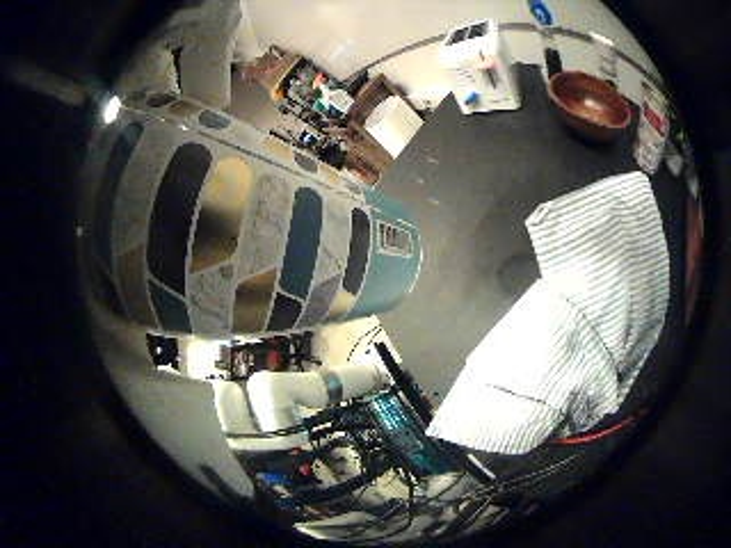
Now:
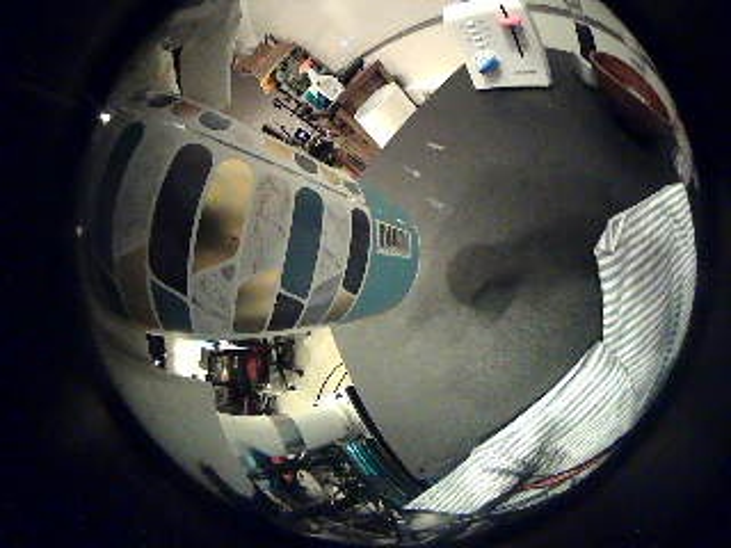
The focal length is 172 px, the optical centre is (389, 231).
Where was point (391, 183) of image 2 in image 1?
[405, 187]
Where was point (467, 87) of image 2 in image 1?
[456, 111]
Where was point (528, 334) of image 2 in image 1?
[494, 273]
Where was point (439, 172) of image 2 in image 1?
[437, 179]
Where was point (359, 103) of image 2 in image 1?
[368, 113]
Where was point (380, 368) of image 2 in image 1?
[404, 310]
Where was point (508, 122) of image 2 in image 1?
[484, 140]
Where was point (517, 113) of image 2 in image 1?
[492, 132]
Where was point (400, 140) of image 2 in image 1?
[409, 153]
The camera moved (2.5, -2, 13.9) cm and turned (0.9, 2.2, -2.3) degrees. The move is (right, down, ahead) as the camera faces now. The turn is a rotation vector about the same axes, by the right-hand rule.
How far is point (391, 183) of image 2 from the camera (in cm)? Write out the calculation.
In image 1: (405, 187)
Lens distortion: small
Without the rotation = (405, 187) rotated by (-0.9, -2.2, 2.3) degrees = (400, 191)
Shift in x = 400 - 391 = 9 px, too small to triangulate
Depth: about 32.2 cm
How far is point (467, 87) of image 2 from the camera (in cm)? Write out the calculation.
In image 1: (456, 111)
Lens distortion: too large to triangulate
Depth: about 29.4 cm
